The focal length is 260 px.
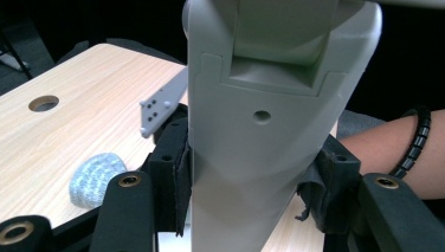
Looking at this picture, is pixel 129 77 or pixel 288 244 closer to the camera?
pixel 288 244

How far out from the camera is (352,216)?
0.076 meters

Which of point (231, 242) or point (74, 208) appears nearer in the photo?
point (231, 242)

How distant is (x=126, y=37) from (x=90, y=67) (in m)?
0.922

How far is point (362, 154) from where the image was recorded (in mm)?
279

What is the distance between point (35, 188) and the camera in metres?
0.343

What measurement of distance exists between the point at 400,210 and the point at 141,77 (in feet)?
1.812

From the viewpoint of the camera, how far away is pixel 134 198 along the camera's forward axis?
0.212ft

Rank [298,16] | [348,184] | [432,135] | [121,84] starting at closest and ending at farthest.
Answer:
[298,16] → [348,184] → [432,135] → [121,84]

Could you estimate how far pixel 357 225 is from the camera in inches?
2.90

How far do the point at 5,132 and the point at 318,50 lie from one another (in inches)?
20.21

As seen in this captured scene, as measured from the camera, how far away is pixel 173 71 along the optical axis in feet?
1.908

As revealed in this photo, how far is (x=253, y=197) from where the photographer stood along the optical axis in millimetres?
97

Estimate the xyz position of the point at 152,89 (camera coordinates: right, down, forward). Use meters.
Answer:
(-0.144, -0.075, 0.526)

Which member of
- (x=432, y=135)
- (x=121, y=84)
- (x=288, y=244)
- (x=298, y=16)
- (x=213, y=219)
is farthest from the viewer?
(x=121, y=84)

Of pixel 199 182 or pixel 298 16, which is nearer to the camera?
pixel 298 16

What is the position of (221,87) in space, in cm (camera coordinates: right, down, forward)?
(0.0, -1.0, 6.9)

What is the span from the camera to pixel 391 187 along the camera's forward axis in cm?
7.0

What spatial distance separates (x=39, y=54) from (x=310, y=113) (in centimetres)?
208.3

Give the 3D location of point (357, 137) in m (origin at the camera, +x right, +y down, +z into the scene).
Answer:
(0.156, 0.014, 0.294)

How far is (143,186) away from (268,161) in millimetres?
39

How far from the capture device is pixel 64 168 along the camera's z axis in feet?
1.214

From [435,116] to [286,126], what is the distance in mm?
294
